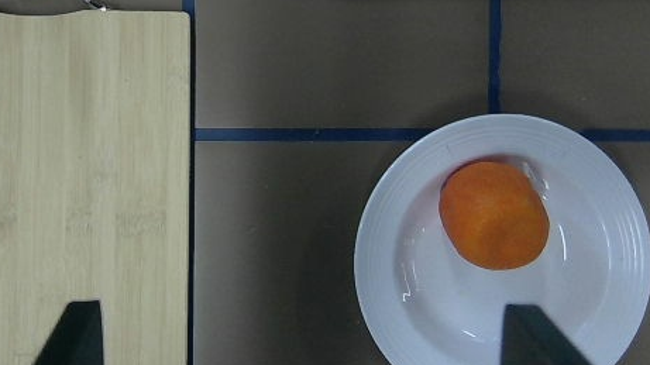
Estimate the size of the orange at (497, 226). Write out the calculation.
True size ≈ 7.6 cm
Endpoints: (471, 164), (515, 266)
Size in the image = √((515 − 471)² + (266 − 164)²) = 111 px
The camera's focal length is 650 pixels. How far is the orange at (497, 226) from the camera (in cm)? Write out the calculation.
Depth = focal length × true size ÷ size in the image = 650 × 7.6 ÷ 111 = 44.5 cm
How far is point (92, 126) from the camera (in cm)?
50.2
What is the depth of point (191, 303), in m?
0.514
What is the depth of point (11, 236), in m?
0.502
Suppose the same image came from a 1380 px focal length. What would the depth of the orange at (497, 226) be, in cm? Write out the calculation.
Depth = focal length × true size ÷ size in the image = 1380 × 7.6 ÷ 111 = 94.5 cm
